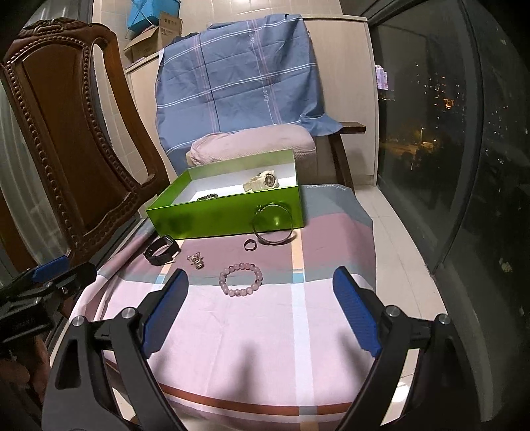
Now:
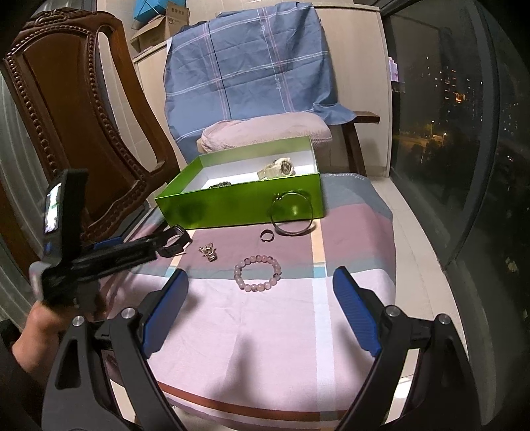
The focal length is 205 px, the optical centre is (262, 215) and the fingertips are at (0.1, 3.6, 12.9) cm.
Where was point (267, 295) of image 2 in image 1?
[249, 299]
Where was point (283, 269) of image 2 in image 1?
[264, 275]
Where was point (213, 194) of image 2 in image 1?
[201, 206]
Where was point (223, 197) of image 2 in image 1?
[209, 209]
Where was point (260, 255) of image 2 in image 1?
[243, 263]
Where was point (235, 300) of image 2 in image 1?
[220, 304]
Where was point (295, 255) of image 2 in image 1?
[276, 263]
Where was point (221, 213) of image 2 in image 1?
[208, 224]
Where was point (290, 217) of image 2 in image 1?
[272, 227]
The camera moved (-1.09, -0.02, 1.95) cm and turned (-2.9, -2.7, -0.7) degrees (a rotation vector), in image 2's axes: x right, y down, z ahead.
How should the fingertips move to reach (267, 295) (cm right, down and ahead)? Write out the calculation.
Same point in image 1: (249, 299)
Lens distortion: small
Corrected for the turn = (249, 299) rotated by (2.9, 2.7, 0.7) degrees = (258, 287)
Parallax in x = 258 - 267 = -9 px, too small to triangulate
Estimated depth ≈ 21.1 cm
Right of the camera ≈ 0.5 cm
Down from the camera ≈ 8.7 cm
From the fingertips = (right, down, depth) - fingertips = (0.5, 8.7, 21.1) - (0.1, 3.6, 12.9) = (0.4, 5.1, 8.2) cm
Would the fingertips close on that exact spot? no
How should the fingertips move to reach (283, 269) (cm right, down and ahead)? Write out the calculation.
Same point in image 1: (264, 275)
Lens distortion: small
Corrected for the turn = (264, 275) rotated by (2.9, 2.7, 0.7) degrees = (273, 264)
Parallax in x = 273 - 283 = -10 px
Pixels from centre = 273 - 262 = 11 px
Depth = (focal length × move right - pixels from centre × move ahead) / parallax = (205 × (-1.09) - 11 × 1.95) / (-10) = (-223.45 - 21.45) / (-10) = -244.9 / (-10) = 24.5 cm
Right of the camera ≈ 2.6 cm
Down from the camera ≈ 6.7 cm
From the fingertips = (right, down, depth) - fingertips = (2.6, 6.7, 24.5) - (0.1, 3.6, 12.9) = (2.5, 3.1, 11.6) cm
Would the fingertips close on that exact spot? no
